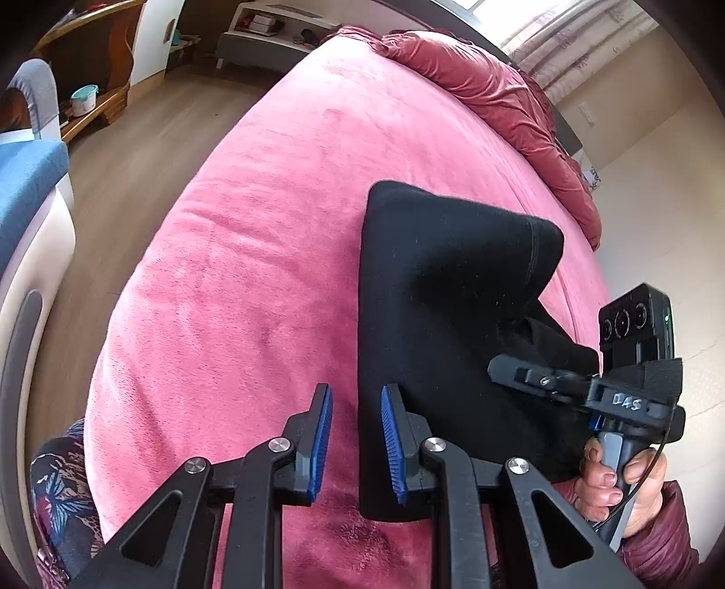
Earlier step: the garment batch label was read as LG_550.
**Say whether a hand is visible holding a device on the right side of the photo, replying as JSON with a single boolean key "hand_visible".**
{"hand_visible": true}

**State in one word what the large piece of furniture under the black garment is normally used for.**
Sleeping

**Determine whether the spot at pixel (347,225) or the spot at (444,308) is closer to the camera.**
the spot at (444,308)

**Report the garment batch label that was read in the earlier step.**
The garment batch label was read as LG_550.

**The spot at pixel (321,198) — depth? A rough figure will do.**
20 cm

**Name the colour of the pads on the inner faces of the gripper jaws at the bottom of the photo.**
Blue

